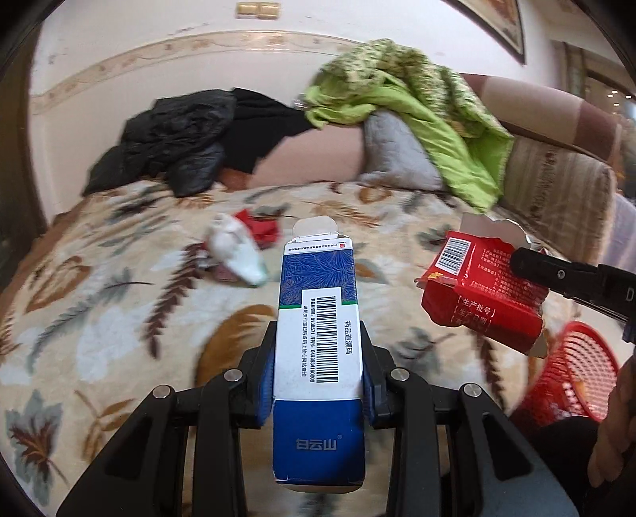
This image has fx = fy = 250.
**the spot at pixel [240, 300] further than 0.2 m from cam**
yes

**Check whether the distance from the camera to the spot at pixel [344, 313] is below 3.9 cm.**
no

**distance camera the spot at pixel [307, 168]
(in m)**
0.711 m

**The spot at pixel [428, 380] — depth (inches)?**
7.6 in

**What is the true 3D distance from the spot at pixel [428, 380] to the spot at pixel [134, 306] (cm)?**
33.8 cm

